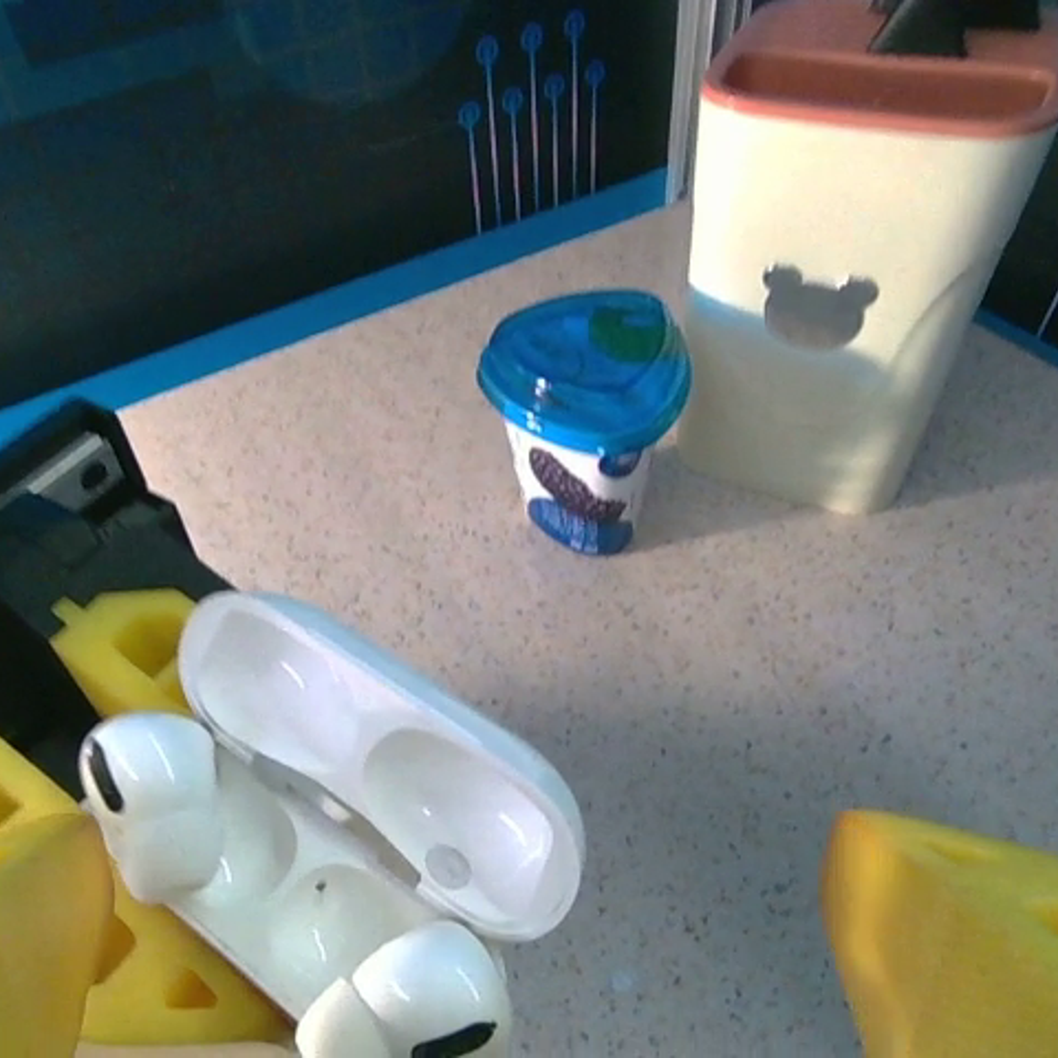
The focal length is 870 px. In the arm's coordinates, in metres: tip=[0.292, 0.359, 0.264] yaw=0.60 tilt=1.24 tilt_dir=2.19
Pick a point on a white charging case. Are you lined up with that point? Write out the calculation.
White charging case: at (386, 810)
Going straight down, the gripper lands at: (470, 895)
Gap right in the picture ~ -0.010 m
Gap up in the picture ~ 0.010 m
Picture right, in the arm's axes = (cos(yaw), sin(yaw)) = (cos(0.60), sin(0.60)) = (0.825, 0.565)
Picture up, in the arm's axes = (-sin(yaw), cos(yaw)) = (-0.565, 0.825)
Move = gap right * picture right + gap up * picture up = -0.010 * (0.825, 0.565) + 0.010 * (-0.565, 0.825) = (-0.014, 0.003) m
New position = tip + move = (0.292, 0.359) + (-0.014, 0.003) = (0.278, 0.362) m
Distance to move = sqrt((-0.014)**2 + 0.003**2) = 0.014 m
Lined up (within 0.02 m)? 0.014 < 0.02, so yes
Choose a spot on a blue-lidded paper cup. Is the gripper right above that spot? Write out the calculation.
Blue-lidded paper cup: at (587, 373)
Going straight down, the gripper lands at: (470, 895)
Gap right in the picture ~ 0.047 m
Gap up in the picture ~ 0.279 m
Picture right, in the arm's axes = (cos(yaw), sin(yaw)) = (cos(0.60), sin(0.60)) = (0.825, 0.565)
Picture up, in the arm's axes = (-sin(yaw), cos(yaw)) = (-0.565, 0.825)
Move = gap right * picture right + gap up * picture up = 0.047 * (0.825, 0.565) + 0.279 * (-0.565, 0.825) = (-0.119, 0.257) m
New position = tip + move = (0.292, 0.359) + (-0.119, 0.257) = (0.173, 0.616) m
Distance to move = sqrt((-0.119)**2 + 0.257**2) = 0.283 m
Lined up (within 0.02 m)? 0.283 >= 0.02, so no
